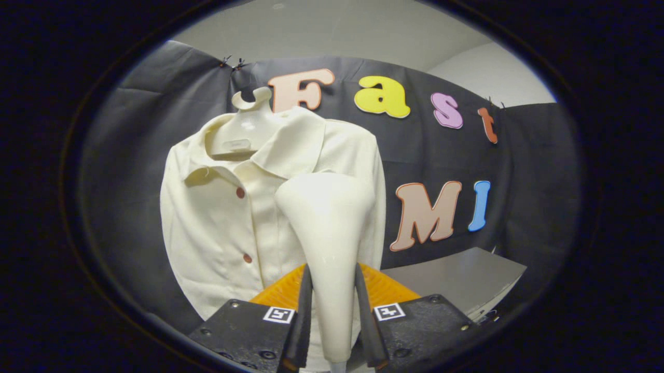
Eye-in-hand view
How far away from the viewer does point 417,120 sit, in cm? Answer in JSON.
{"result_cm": 59.4}

how much farther is the cream button-up shirt seen at 218,217 compared to the cream garment steamer seen at 327,217
(Unit: cm) Answer in JSON.
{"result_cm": 4.3}

Tell me which of point 290,312 and point 233,281 sits nearer to the lens. Answer in JSON.
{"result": "point 290,312"}

Looking at this photo, is point 279,295 or point 395,223 farther from where the picture was taken? Answer in JSON.
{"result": "point 395,223"}

100 cm — is point 396,161 closer than that to the camera? Answer in JSON.
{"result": true}

i need the depth for point 396,143
(Unit: cm) Answer in JSON.
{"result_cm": 59.0}

how far is it point 396,161 to point 417,120
(Unit: cm) Answer in JSON.
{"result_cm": 25.1}

